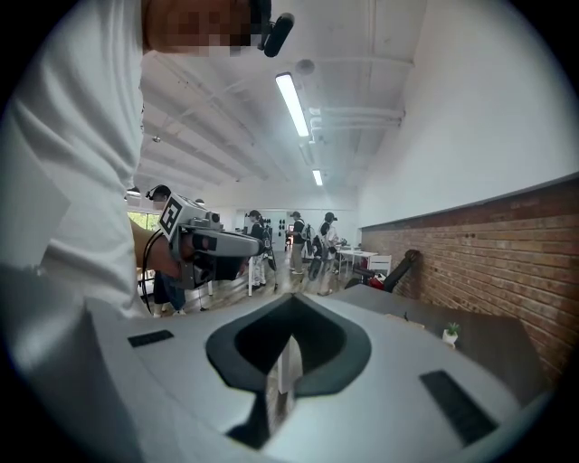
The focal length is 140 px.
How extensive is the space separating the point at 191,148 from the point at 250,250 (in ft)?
16.625

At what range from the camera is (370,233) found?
3.751 meters

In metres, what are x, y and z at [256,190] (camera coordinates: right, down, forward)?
(-1.554, -1.575, 5.542)

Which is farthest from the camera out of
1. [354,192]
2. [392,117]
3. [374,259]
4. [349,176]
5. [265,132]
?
[354,192]

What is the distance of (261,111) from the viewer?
7.021 feet

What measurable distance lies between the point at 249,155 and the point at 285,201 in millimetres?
2226

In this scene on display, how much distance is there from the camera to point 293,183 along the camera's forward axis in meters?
5.510

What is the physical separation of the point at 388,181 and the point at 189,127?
4.300 meters

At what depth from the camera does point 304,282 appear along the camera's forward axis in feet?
10.134

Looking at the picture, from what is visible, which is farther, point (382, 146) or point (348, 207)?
point (348, 207)

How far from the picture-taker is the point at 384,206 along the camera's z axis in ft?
7.546

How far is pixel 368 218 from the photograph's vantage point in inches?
136.61

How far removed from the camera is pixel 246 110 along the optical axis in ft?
6.842

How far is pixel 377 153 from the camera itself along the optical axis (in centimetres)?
250.5

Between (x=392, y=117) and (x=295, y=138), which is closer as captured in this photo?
(x=392, y=117)

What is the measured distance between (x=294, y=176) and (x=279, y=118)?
309.5cm

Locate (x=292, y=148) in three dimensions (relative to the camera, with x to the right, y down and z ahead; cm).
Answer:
(-1.8, -217.9, 346.1)

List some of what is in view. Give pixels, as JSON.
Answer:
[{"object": "white ceiling", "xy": [362, 81]}]
